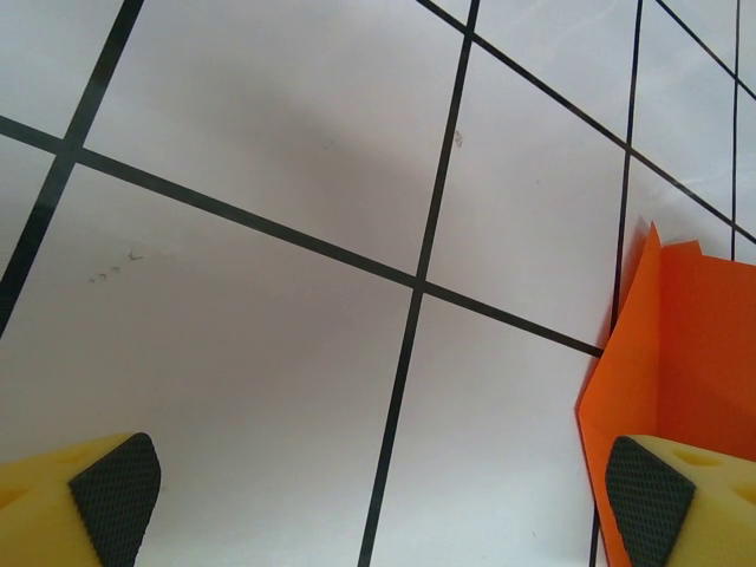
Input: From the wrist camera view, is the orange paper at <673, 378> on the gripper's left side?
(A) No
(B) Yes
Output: (A)
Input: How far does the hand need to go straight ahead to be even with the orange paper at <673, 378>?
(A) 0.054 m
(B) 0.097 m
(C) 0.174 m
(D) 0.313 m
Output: (B)
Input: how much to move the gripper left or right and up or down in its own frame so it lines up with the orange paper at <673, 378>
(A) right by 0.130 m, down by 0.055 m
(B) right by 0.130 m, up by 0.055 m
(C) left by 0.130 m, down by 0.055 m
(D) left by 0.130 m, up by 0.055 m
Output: (A)
